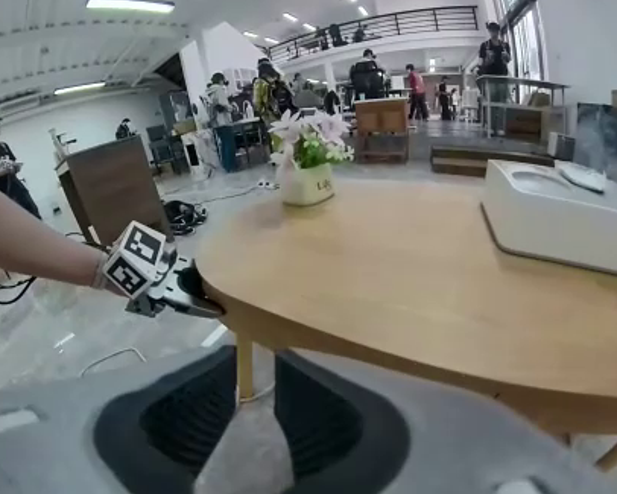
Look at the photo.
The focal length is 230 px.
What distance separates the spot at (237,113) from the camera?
3.44 m.

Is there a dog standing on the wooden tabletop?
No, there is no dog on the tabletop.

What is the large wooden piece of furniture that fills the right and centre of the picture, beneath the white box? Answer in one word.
Table

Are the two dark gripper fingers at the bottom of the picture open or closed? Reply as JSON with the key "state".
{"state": "open"}

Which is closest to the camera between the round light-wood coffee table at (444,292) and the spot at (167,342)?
The round light-wood coffee table at (444,292).

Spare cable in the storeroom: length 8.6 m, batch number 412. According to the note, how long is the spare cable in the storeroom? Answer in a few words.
8.6 m long

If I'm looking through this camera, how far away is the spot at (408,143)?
2.74 m.

